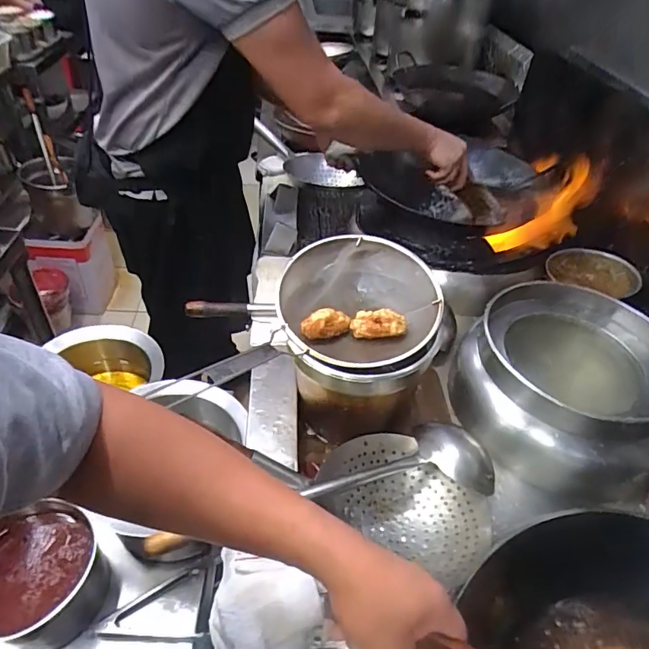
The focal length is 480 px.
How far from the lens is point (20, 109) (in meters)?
1.353

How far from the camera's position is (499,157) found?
3.706 ft

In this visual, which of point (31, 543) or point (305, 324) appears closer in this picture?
point (305, 324)

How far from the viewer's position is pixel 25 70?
1.249 meters

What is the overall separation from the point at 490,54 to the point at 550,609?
1.370m

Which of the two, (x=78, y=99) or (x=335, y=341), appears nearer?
(x=335, y=341)

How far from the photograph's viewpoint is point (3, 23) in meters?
1.209

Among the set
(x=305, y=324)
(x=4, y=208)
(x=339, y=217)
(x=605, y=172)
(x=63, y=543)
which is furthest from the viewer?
(x=4, y=208)

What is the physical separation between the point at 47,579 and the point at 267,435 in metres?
0.392

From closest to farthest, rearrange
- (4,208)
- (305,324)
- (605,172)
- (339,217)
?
(305,324)
(605,172)
(339,217)
(4,208)

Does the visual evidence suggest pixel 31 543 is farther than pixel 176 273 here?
No

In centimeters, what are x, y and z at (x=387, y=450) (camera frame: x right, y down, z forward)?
(9.7, 19.5, 74.5)

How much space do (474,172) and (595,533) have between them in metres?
0.866

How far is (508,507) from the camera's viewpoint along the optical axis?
722 millimetres

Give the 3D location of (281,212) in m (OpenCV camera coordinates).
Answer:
(-0.101, -0.264, 1.131)

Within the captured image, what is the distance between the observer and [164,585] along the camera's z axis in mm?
813

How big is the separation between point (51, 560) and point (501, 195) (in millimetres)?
1076

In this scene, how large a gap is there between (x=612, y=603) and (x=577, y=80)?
0.882m

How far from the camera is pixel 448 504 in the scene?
697 millimetres

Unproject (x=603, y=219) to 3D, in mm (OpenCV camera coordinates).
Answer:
(544, -205, 934)

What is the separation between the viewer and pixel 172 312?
3.508 ft

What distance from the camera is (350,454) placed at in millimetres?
728

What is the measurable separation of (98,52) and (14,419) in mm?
641
